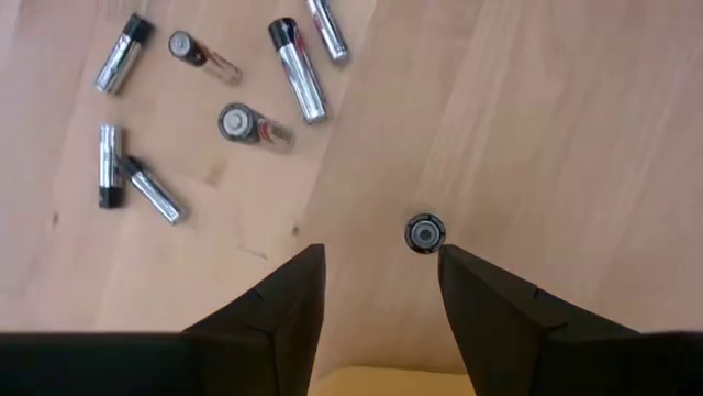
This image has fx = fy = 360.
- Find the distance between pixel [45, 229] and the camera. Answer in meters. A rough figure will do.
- Estimated at 0.20 m.
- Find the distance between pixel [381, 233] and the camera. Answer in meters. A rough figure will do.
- Estimated at 0.17 m.
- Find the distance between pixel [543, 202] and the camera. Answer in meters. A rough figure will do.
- Estimated at 0.16 m.
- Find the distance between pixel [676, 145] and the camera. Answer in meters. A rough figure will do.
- Estimated at 0.15 m.
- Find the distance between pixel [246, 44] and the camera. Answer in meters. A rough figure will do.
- Estimated at 0.18 m.
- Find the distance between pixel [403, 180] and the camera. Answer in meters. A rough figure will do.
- Estimated at 0.17 m.
